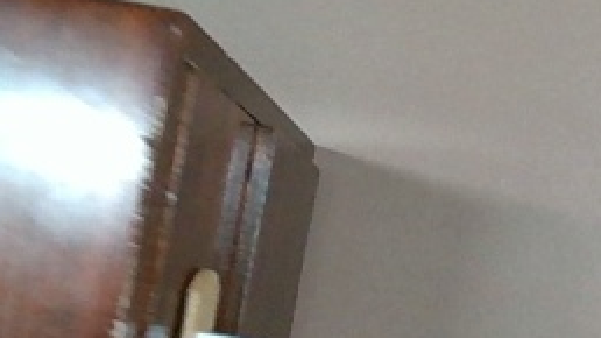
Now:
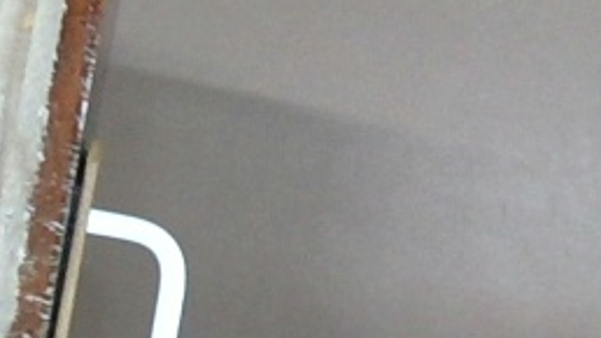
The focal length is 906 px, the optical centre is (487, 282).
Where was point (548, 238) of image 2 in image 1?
out of view
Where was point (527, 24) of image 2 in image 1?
out of view
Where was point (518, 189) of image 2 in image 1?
out of view
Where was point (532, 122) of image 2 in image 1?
out of view
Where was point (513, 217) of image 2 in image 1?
out of view
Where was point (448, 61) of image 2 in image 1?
out of view
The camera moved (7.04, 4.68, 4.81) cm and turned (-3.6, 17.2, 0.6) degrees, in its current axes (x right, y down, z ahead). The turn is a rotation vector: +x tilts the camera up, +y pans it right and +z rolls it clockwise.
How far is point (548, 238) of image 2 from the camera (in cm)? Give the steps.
Same point in image 1: out of view, so can't triangulate
Depth ≈ 46.5 cm
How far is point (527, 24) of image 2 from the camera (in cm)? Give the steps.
Same point in image 1: out of view, so can't triangulate
Depth ≈ 45.9 cm
